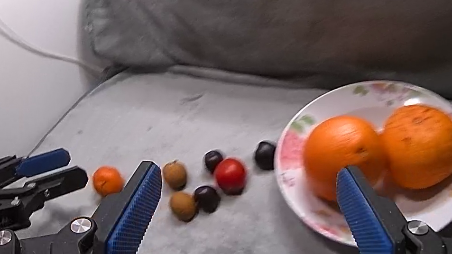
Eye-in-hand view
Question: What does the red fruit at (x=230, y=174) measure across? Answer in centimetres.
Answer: Around 3.0 centimetres, I'd say.

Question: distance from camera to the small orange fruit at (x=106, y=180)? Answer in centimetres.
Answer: Estimated at 28.8 centimetres.

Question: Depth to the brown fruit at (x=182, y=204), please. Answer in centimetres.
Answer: Roughly 24.8 centimetres.

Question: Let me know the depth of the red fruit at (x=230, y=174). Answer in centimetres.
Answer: The depth is 25.8 centimetres.

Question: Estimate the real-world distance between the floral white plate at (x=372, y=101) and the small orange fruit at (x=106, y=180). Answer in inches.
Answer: roughly 11.8 inches

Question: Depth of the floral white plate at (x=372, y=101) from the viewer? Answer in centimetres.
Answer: I'd estimate 28.4 centimetres.

